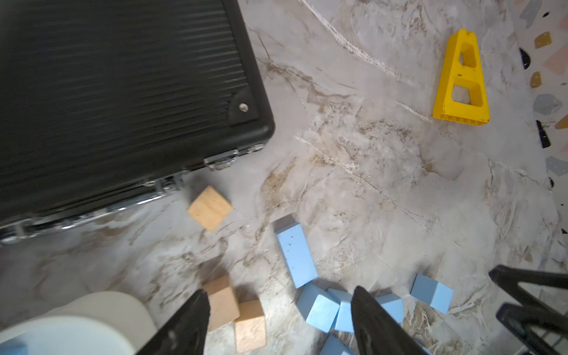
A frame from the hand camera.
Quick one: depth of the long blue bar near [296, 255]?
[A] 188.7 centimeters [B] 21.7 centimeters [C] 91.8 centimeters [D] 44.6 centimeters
[B] 21.7 centimeters
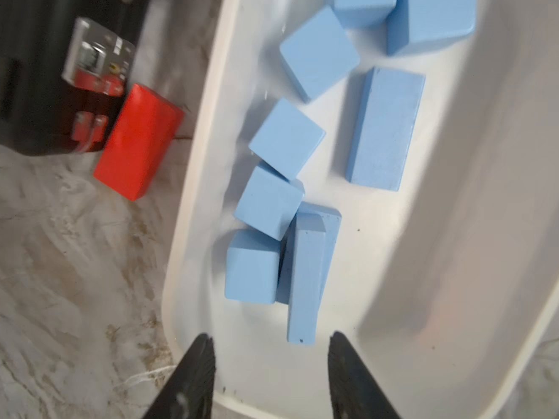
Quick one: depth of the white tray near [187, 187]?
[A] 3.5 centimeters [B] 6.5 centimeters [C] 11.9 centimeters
[C] 11.9 centimeters
